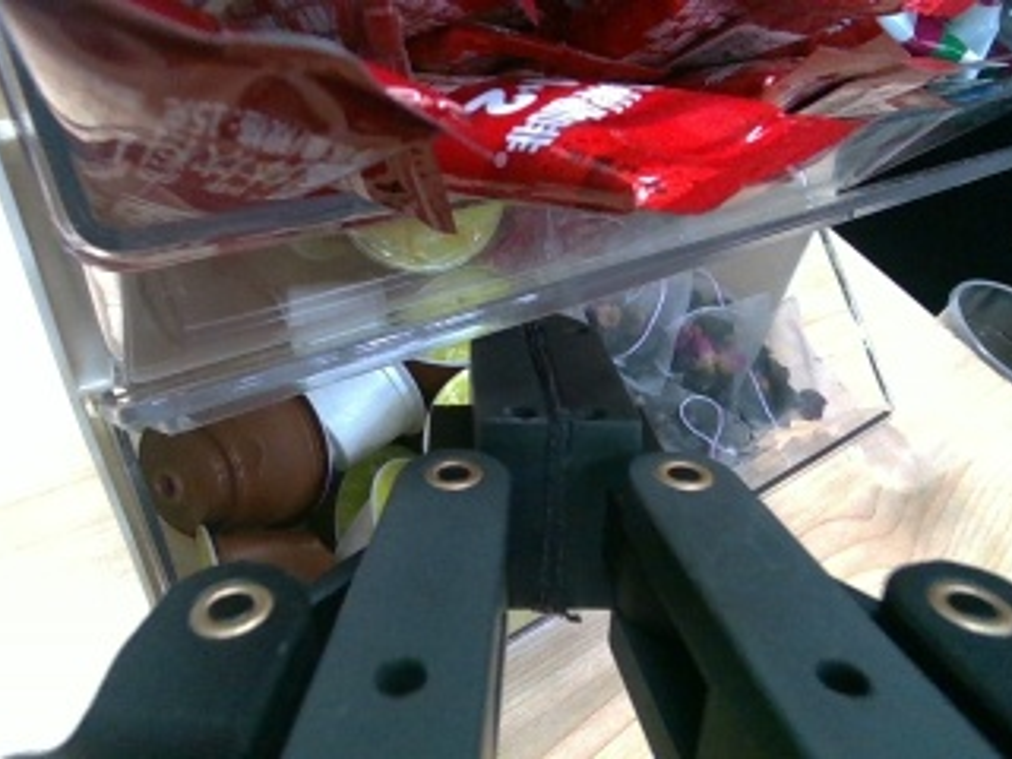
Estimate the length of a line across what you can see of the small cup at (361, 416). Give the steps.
Actual size ≈ 2.9 cm
Endpoints: (325, 431), (419, 394)
Size in the image = sqrt((419 - 325)^2 + (431 - 394)^2) = 101 px
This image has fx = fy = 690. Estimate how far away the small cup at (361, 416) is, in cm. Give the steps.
Depth = focal length * actual size / size in the image = 690 * 2.9 / 101 = 19.8 cm
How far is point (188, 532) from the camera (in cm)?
17.6
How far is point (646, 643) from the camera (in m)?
0.076
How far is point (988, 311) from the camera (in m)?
0.316
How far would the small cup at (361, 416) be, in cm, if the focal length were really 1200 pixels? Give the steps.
Depth = focal length * actual size / size in the image = 1200 * 2.9 / 101 = 34.5 cm
